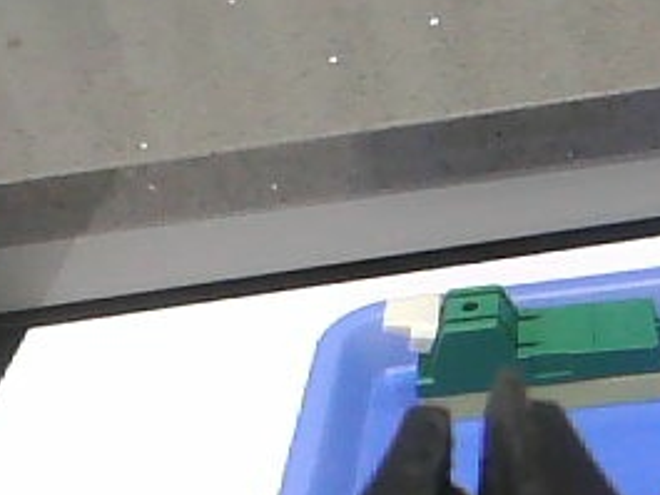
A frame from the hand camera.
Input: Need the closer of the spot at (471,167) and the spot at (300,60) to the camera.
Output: spot at (471,167)
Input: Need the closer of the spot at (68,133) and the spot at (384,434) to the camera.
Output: spot at (384,434)
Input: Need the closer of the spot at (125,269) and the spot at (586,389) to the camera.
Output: spot at (586,389)
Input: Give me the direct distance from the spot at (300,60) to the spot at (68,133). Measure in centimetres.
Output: 14.6
